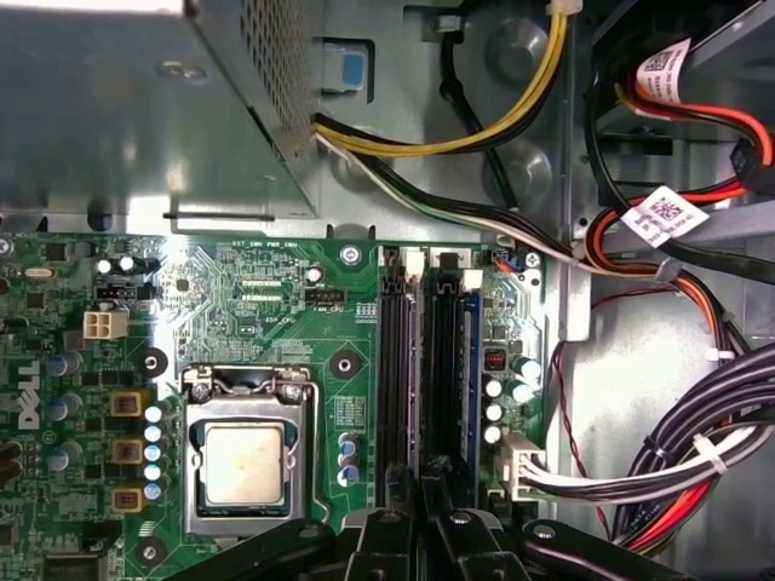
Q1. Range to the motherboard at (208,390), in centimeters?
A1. 18 cm.

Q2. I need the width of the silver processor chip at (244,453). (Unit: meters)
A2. 0.03 m.

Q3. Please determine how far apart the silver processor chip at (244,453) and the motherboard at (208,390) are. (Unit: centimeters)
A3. 3 cm.

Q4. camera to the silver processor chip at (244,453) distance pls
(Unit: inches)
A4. 7 in.

